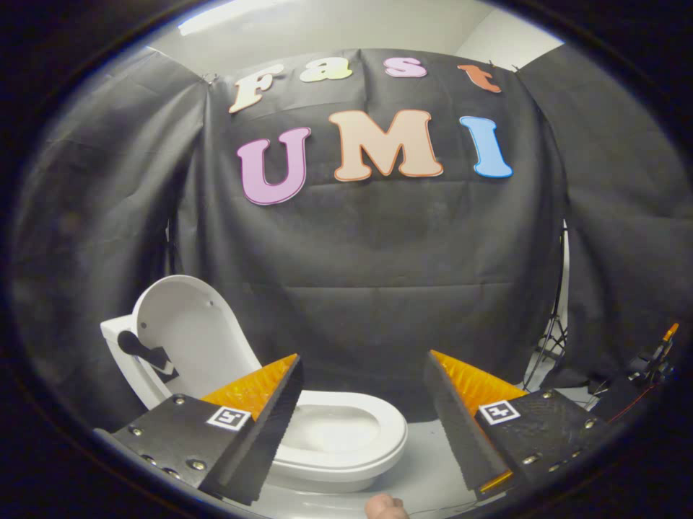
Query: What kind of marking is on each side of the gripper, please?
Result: A black-and-white square tag
Query: The spot at [239, 117] farther than the spot at [471, 347] by in m?
Result: 0.117 m
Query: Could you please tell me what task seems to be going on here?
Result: The gripper seems to be approaching a toilet, perhaps to move its lid.
Query: Find the depth of the black cloth wall at [364, 289]. Give it in m.
Result: 0.758 m
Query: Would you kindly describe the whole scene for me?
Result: A wide-angle view shows an open two-fingered gripper in front of a white toilet with its lid up. Black cloth hangs behind it, with colourful letters reading "Fast UMI". A fingertip is also visible at the bottom edge.
